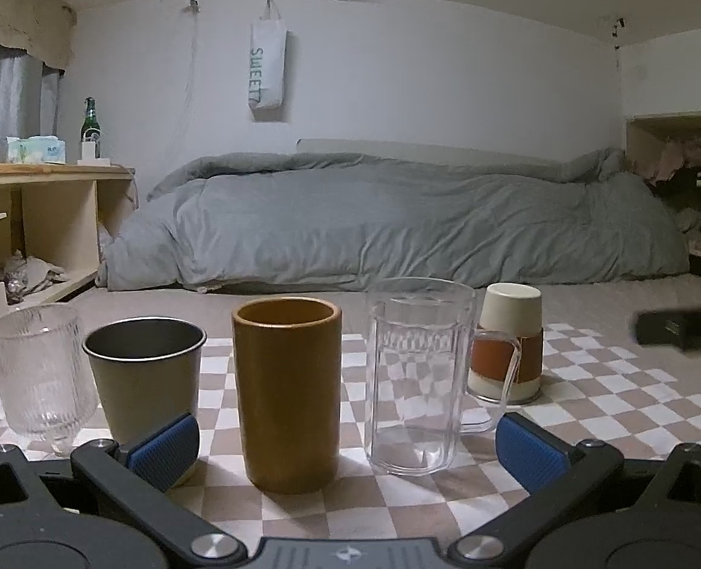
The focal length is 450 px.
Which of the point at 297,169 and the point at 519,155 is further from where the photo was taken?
the point at 519,155

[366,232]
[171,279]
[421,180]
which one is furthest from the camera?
[421,180]

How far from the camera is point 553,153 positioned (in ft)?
5.278

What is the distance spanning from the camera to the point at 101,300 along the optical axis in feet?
3.071

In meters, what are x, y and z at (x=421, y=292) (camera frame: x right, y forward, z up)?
(0.051, 0.322, -0.006)

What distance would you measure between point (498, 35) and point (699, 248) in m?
1.121

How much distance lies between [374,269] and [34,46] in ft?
4.240

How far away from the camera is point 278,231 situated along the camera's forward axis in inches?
44.41

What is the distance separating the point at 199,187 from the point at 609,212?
1.366m

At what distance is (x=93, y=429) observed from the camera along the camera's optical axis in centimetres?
33.0

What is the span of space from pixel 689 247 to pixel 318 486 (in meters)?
1.750

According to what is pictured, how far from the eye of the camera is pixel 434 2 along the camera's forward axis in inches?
55.73

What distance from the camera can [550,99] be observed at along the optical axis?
1.558 metres

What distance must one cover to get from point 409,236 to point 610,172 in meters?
1.025

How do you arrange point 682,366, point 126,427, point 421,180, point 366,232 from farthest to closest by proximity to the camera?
point 421,180, point 366,232, point 682,366, point 126,427

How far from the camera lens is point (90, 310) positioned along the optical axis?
857mm

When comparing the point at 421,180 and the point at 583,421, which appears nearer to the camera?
the point at 583,421

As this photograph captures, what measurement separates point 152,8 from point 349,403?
1.574 meters

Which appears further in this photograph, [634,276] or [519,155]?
[519,155]

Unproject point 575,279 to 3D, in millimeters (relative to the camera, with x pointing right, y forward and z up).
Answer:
(682, 1244, 23)

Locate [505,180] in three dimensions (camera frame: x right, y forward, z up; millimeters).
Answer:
(526, 1440, 359)

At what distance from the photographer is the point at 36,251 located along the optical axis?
42.15 inches

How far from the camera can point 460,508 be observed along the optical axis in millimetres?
263
